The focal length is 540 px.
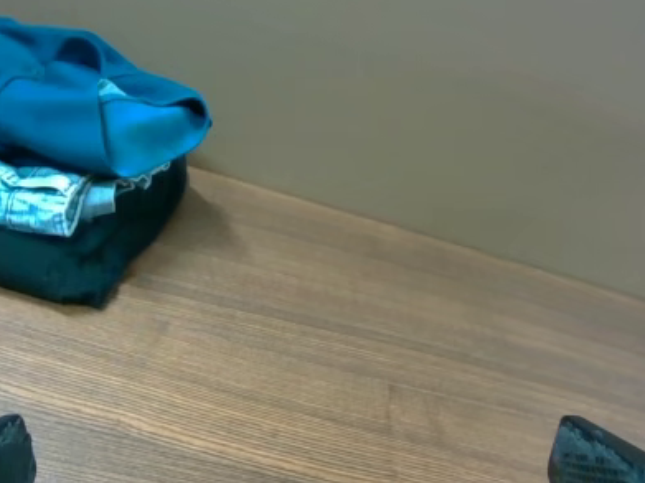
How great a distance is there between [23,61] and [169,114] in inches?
5.60

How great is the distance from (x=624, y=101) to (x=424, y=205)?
22.5 centimetres

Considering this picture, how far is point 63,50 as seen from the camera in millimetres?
436

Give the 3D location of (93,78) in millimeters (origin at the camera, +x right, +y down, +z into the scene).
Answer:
(-184, -131, 422)

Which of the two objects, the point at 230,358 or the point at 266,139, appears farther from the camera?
the point at 266,139

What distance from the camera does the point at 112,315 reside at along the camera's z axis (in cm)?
36.2

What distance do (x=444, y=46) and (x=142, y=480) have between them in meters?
0.471

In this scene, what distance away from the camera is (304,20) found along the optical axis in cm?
53.5

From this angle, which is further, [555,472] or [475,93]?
[475,93]

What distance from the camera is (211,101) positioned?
579 millimetres

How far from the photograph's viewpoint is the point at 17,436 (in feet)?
0.285

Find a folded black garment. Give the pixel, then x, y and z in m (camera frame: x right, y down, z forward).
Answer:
(15,244), at (-0.209, 0.002, 0.352)

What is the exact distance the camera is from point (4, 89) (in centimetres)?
36.8

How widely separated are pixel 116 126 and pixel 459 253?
0.410m

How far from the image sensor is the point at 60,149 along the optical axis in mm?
357

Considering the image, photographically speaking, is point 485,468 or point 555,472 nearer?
point 555,472

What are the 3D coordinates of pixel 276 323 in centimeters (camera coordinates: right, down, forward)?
(-3.6, 6.4, 41.2)

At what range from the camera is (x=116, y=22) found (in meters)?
0.542
